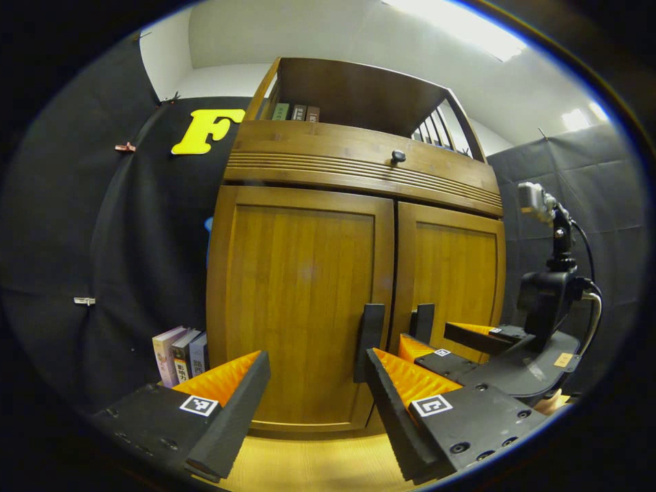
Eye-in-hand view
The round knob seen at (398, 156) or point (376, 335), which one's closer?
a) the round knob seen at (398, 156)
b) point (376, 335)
b) point (376, 335)
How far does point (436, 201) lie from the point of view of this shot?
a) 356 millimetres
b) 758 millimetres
a) 356 millimetres
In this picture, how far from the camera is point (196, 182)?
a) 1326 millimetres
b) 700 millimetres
b) 700 millimetres
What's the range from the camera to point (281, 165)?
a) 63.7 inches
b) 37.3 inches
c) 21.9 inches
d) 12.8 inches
d) 12.8 inches
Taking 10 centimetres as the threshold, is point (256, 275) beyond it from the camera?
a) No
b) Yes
b) Yes
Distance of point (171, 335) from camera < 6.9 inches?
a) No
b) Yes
a) No
